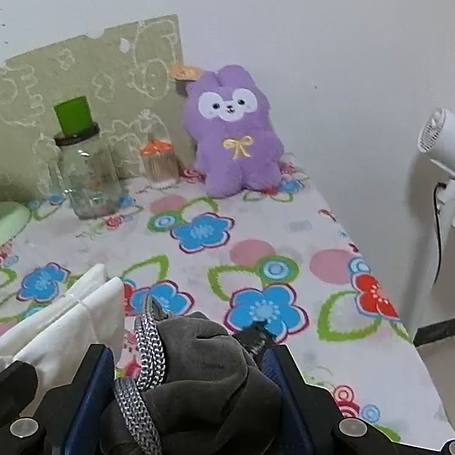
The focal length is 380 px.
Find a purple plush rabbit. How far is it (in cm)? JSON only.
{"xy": [226, 115], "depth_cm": 54.1}
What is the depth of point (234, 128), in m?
0.538
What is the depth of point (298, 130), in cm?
66.2
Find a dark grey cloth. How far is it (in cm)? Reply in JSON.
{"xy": [216, 410], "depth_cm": 9.7}
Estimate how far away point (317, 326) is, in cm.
33.2
